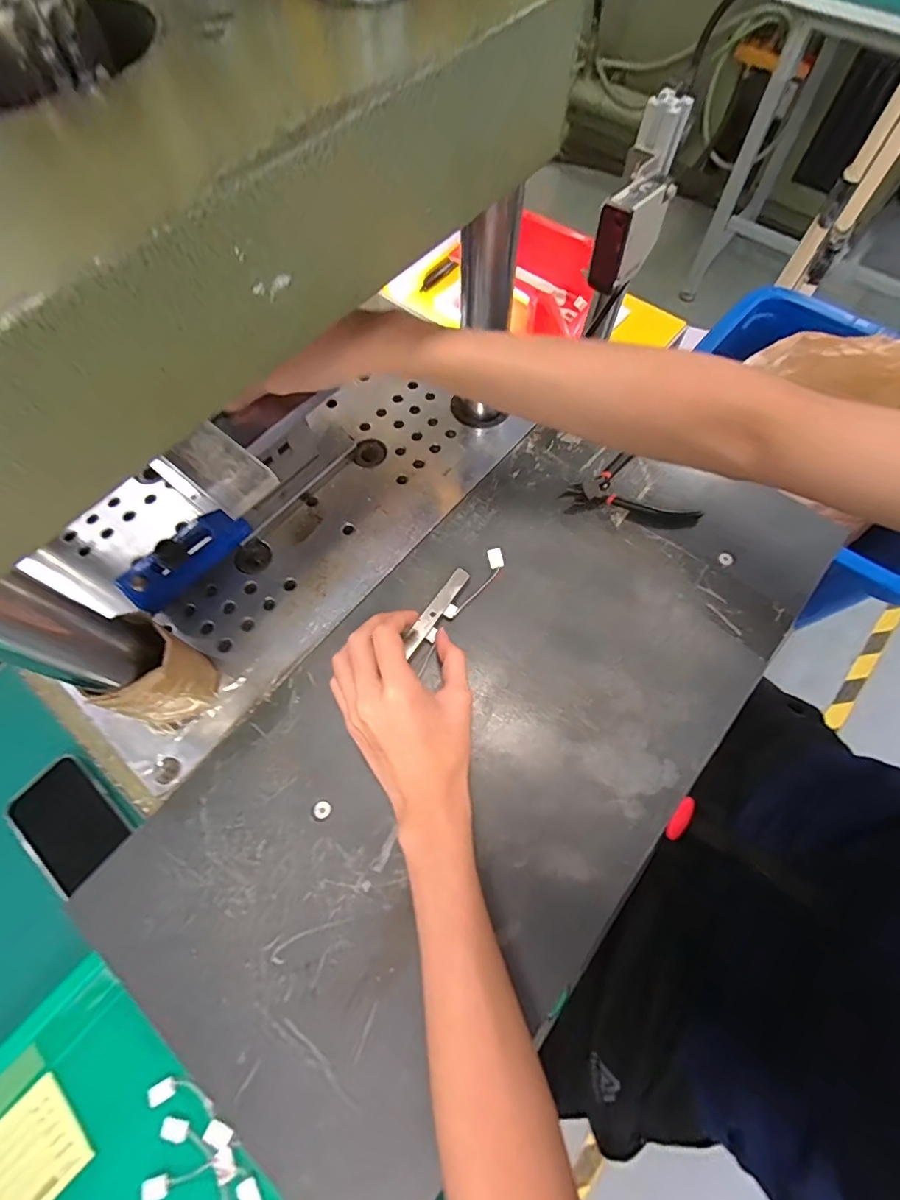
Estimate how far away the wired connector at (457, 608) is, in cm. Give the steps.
Edges: (501, 549), (450, 621)
Real span ~ 7.7 cm
Apparent span = sqrt((501 - 450)**2 + (621 - 549)**2) = 88 px
Focal length ~ 500 px
Distance from the camera = focal length * real span / apparent span = 500 * 7.7 / 88 = 43.8 cm
